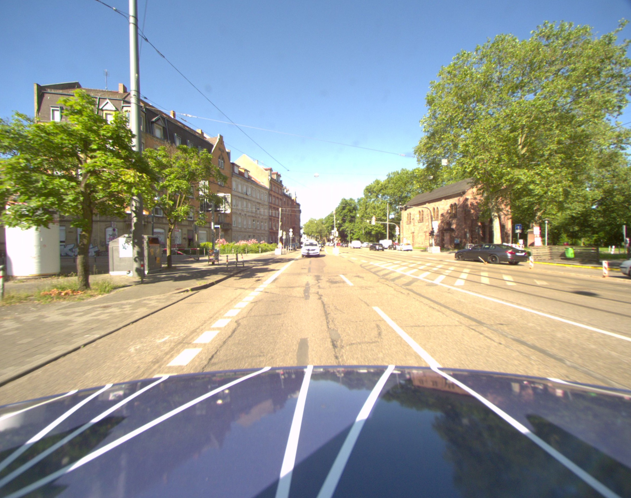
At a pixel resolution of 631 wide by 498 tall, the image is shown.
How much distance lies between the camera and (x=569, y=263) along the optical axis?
728 inches

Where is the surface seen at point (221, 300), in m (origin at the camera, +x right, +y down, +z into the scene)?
(-2.88, 1.57, 7.30)

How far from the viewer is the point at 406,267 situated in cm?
1627

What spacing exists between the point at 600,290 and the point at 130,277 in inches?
710

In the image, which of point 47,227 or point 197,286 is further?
point 197,286

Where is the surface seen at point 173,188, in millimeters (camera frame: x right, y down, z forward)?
(-6572, -2793, 10889)

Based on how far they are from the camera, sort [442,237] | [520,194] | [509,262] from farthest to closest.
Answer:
[442,237] → [520,194] → [509,262]

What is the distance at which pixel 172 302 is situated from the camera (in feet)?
23.1

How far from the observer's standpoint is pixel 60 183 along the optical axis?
22.6 feet

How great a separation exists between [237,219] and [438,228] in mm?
38669

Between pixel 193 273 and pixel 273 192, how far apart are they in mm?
52301

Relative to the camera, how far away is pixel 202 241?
126ft

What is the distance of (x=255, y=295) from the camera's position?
7833 millimetres

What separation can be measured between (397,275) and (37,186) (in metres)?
13.5

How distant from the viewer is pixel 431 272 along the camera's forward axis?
44.3 ft

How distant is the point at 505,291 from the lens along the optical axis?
8719 millimetres

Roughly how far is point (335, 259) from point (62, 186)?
61.6ft

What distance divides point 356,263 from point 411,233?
38.6m

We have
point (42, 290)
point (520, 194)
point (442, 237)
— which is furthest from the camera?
point (442, 237)

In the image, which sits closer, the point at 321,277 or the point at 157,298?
the point at 157,298

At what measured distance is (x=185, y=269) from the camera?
14157 mm

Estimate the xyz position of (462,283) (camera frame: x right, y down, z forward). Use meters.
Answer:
(6.11, 1.44, 10.23)

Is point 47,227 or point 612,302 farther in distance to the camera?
point 612,302
